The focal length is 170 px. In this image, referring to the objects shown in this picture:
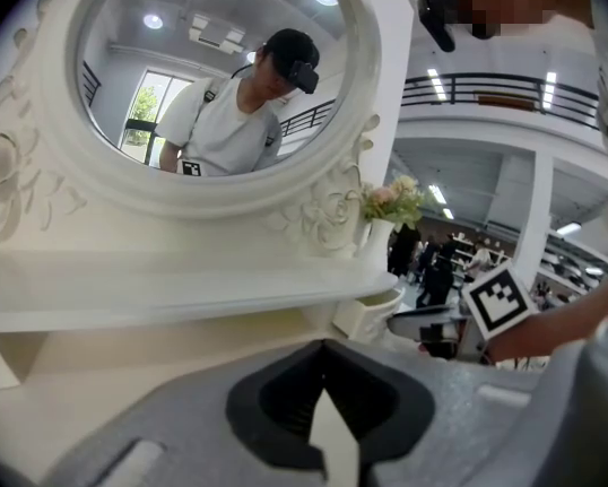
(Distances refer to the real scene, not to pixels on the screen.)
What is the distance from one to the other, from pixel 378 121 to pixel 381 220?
0.747 feet

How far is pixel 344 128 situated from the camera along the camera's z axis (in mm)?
261

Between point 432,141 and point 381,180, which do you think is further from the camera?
point 432,141

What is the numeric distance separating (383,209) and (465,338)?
0.317m

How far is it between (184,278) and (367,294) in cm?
22.3

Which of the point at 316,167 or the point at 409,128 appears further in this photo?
the point at 409,128

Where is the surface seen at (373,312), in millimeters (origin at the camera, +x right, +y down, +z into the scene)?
(95, 94, 212)

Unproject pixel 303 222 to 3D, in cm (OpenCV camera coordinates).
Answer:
(-0.1, -3.6, 28.7)

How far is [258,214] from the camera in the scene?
234mm

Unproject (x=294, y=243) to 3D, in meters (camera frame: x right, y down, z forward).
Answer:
(-0.016, 0.000, 0.289)

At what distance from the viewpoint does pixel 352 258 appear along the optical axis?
1.357ft

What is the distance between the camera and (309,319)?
0.829 feet

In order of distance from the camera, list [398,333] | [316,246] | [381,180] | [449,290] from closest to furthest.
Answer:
[398,333] < [316,246] < [381,180] < [449,290]

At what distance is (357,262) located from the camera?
0.380 m

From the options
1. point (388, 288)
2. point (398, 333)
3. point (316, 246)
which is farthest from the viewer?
point (316, 246)

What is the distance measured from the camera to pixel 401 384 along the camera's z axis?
48 mm

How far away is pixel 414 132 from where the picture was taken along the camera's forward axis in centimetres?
188.4

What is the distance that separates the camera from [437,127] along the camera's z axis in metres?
1.624

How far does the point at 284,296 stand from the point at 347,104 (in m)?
0.336

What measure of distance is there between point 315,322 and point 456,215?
581.1 centimetres

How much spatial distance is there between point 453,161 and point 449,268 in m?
1.928

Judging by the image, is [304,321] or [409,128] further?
[409,128]

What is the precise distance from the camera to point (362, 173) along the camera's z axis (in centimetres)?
35.6
